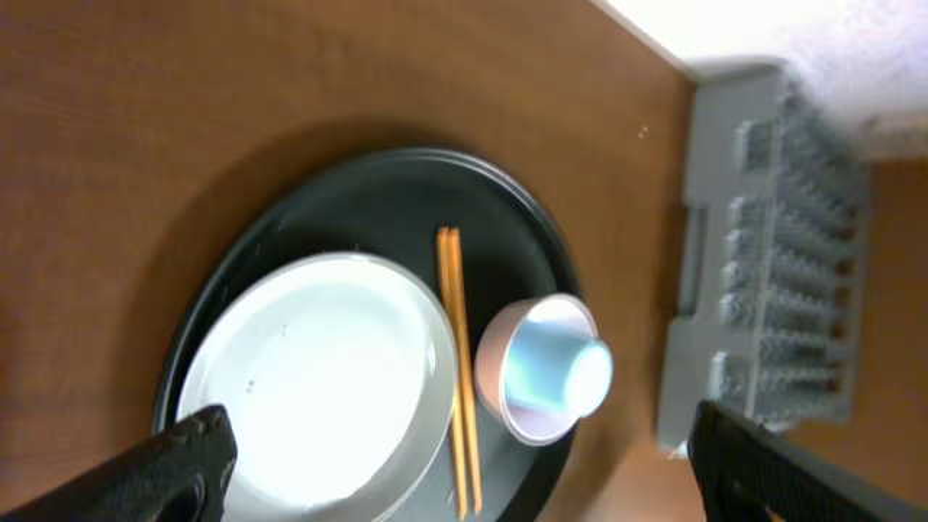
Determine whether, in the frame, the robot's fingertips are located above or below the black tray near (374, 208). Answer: Below
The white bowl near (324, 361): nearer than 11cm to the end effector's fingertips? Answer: No
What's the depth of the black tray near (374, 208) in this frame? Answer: Approximately 33.0cm
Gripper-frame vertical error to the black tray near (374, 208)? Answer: Down 3.9cm
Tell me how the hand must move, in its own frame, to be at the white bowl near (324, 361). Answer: Left 9.2cm, down 12.3cm, forward 17.8cm
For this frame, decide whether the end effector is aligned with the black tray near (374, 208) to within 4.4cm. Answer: No
